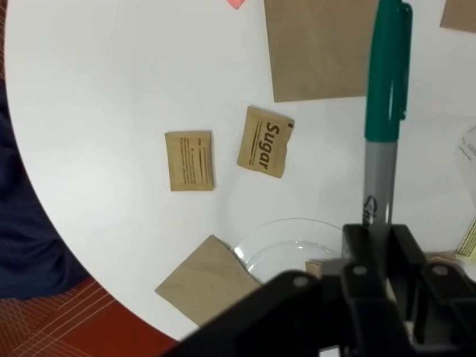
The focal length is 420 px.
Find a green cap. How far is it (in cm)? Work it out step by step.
Position in the image: (390, 43)
Edges: (369, 69), (409, 72)
Span in pixels = √((409 - 369)² + (72 - 69)²) = 40 px
Real span ≈ 1.3 cm
Depth = focal length · real span / span in pixels = 420 · 1.3 / 40 = 13.7 cm
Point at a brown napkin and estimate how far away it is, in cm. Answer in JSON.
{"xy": [210, 281], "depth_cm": 48.3}
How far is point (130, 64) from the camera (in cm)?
40.7
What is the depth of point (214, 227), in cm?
46.1
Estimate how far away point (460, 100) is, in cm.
39.1
